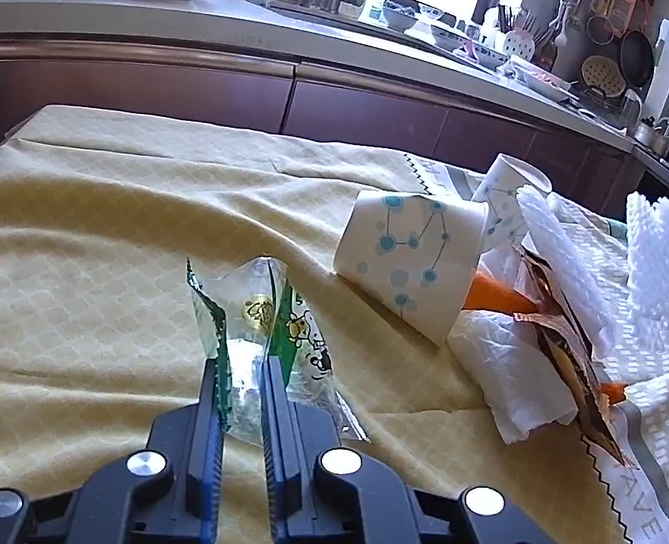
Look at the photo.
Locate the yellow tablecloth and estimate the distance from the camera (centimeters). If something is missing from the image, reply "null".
<51, 295>, 19.3 cm
